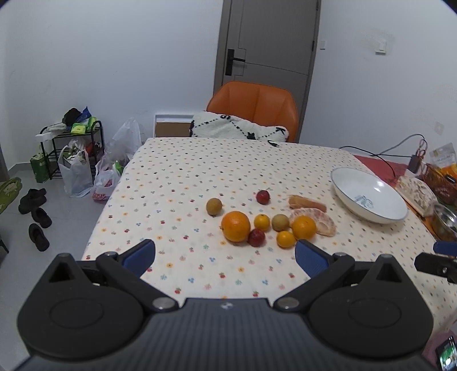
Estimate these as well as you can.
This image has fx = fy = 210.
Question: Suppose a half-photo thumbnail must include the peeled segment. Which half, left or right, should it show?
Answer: Right

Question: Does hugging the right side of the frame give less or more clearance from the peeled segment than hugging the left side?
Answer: Less

